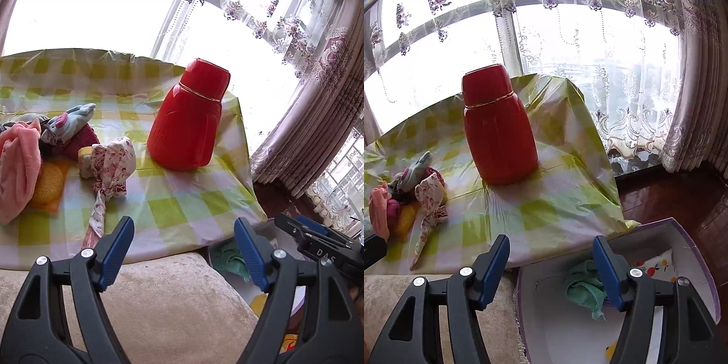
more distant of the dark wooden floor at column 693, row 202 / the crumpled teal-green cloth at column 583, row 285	the dark wooden floor
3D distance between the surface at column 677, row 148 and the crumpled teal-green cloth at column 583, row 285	1.104 m
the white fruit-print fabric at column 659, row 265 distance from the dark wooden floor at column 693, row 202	1.106 m
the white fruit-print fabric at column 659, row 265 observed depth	0.246 m
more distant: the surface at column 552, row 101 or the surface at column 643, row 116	the surface at column 643, row 116
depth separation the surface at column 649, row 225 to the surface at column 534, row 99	0.205 m
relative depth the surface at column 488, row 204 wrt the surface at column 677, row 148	-0.567 m
